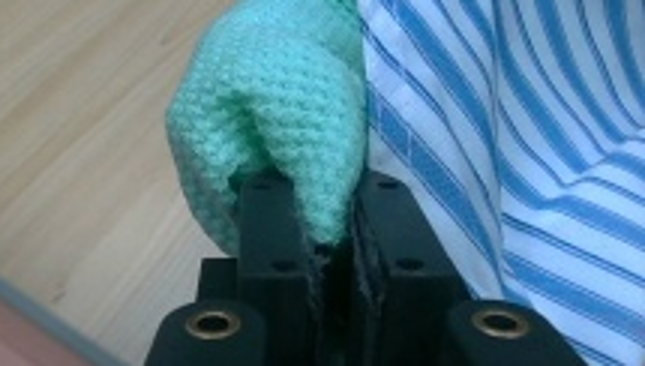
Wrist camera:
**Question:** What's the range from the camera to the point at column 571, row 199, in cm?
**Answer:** 13.0 cm.

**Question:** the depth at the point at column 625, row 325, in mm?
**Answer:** 115 mm.

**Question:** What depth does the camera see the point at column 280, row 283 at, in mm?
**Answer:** 80 mm.

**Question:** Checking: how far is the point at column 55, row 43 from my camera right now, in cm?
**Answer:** 37.4 cm.

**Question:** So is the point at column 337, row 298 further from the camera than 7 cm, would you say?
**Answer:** Yes.

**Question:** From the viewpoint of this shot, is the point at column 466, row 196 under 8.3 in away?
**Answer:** Yes.

